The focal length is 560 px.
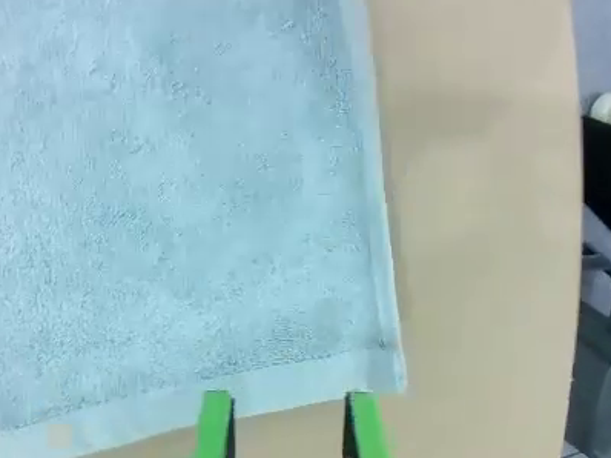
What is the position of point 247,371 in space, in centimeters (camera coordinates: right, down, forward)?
(-2.2, 5.5, 20.8)

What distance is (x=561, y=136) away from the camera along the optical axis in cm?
20.9

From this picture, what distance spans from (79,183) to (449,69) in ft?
0.448

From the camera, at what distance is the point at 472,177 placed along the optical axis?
0.206 m

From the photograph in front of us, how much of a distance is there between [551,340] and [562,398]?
38mm

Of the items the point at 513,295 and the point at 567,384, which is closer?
the point at 513,295

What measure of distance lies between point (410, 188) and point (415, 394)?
8.9cm

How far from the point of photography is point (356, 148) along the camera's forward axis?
19.4cm

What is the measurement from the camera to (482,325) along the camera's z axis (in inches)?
8.81

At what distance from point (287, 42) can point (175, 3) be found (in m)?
0.039

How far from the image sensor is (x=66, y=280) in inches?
7.32

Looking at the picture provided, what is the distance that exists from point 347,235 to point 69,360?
115mm

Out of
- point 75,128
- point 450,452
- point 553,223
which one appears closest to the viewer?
point 75,128

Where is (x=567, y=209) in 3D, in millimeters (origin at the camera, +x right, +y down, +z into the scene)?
(111, -10, 218)

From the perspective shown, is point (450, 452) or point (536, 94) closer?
point (536, 94)

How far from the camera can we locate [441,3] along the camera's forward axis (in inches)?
7.33

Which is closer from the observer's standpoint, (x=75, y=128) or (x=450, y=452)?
(x=75, y=128)

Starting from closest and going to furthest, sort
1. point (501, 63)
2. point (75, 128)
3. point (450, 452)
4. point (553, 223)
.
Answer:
1. point (75, 128)
2. point (501, 63)
3. point (553, 223)
4. point (450, 452)

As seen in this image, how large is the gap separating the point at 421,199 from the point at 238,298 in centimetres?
7.7

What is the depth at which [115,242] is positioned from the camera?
18.6 centimetres

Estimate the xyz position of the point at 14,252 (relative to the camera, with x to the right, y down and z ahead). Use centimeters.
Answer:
(-10.4, 0.7, 17.9)

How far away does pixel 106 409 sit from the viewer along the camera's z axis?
201 millimetres

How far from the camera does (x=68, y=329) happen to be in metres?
0.190
